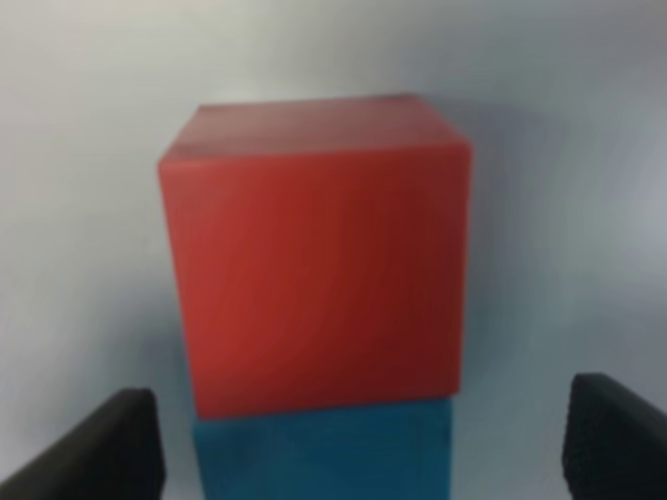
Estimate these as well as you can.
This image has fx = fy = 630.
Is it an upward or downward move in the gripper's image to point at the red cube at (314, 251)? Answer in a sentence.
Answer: Camera frame says up.
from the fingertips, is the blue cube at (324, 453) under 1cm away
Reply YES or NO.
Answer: NO
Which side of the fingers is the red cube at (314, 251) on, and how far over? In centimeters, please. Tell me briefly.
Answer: About 0.6cm to the left.
